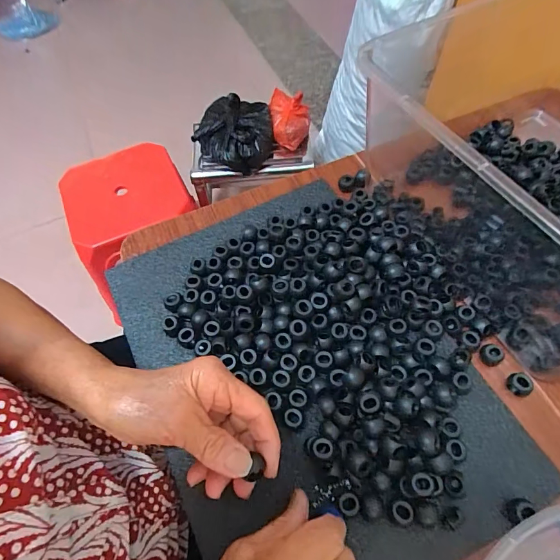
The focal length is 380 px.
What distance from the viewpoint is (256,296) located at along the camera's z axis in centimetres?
33.2

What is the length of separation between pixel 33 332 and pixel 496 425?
1.181 feet

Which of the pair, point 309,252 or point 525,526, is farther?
point 309,252

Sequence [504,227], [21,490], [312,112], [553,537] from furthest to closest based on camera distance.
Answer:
[312,112], [504,227], [553,537], [21,490]

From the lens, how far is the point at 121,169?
82.5 cm

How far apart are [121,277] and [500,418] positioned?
34.8 centimetres

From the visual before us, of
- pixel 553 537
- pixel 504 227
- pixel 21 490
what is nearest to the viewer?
pixel 21 490

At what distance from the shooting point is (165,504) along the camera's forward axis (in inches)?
12.44

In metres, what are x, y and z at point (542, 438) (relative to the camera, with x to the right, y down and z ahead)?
(0.199, 0.121, 0.295)

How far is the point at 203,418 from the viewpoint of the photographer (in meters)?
0.239

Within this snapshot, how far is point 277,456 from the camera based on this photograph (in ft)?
0.809

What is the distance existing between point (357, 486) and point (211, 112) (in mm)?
920

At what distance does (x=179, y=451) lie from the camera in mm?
288

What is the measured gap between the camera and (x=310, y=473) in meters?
0.276

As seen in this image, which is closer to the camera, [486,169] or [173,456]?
[486,169]

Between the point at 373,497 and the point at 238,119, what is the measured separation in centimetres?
84.6

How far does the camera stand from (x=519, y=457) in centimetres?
28.3

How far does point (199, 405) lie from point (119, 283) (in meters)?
0.180

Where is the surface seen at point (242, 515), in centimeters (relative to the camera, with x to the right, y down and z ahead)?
(-2.8, 17.1, 26.9)

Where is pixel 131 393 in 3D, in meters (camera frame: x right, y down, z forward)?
(-0.093, 0.071, 0.233)

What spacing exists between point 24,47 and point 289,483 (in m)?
2.163

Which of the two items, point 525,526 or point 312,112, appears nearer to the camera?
point 525,526

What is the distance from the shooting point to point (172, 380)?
0.238 meters
